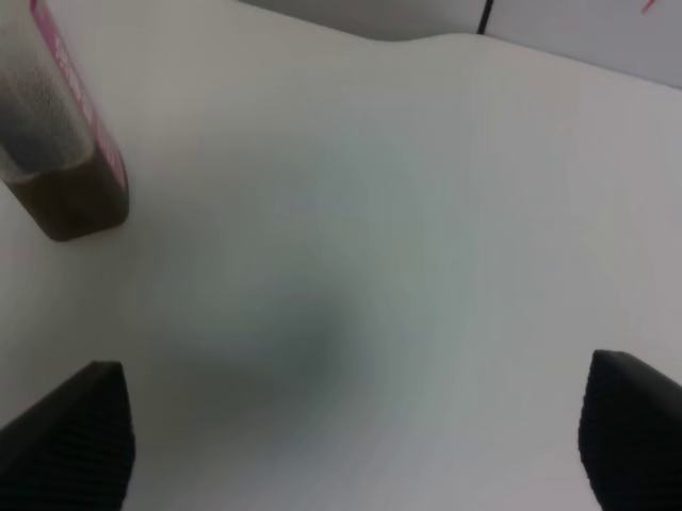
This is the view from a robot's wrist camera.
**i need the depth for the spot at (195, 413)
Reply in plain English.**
The spot at (195, 413) lies at roughly 0.244 m from the camera.

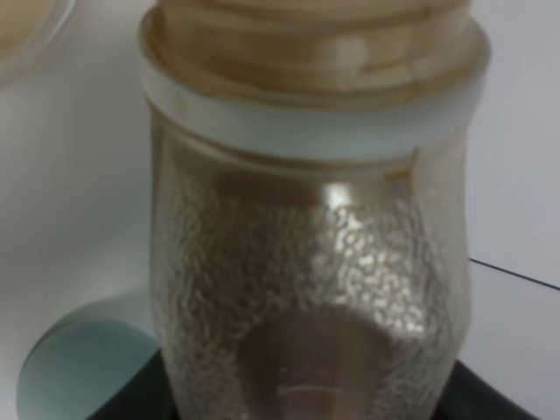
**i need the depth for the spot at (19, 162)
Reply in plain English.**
The spot at (19, 162) lies at roughly 0.205 m from the camera.

